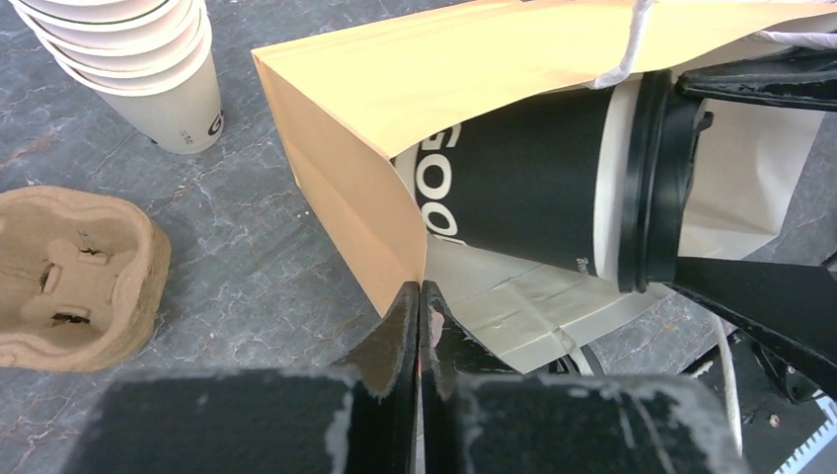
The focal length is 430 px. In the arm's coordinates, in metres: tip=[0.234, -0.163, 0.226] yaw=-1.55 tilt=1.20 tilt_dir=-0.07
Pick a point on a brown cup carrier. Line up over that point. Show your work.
Brown cup carrier: at (85, 249)
Where the gripper would land: (365, 340)
Gap right in the picture ~ -0.196 m
Gap up in the picture ~ 0.056 m
Picture right, in the arm's axes = (cos(yaw), sin(yaw)) = (cos(-1.55), sin(-1.55)) = (0.021, -1.000)
Picture up, in the arm's axes = (-sin(yaw), cos(yaw)) = (1.000, 0.021)
Move = gap right * picture right + gap up * picture up = -0.196 * (0.021, -1.000) + 0.056 * (1.000, 0.021) = (0.052, 0.197) m
Target = tip + move = (0.234, -0.163) + (0.052, 0.197) = (0.286, 0.034) m
Distance to move = sqrt(0.052**2 + 0.197**2) = 0.204 m
Lined up before the move (within 0.02 m)? 0.204 >= 0.02, so no
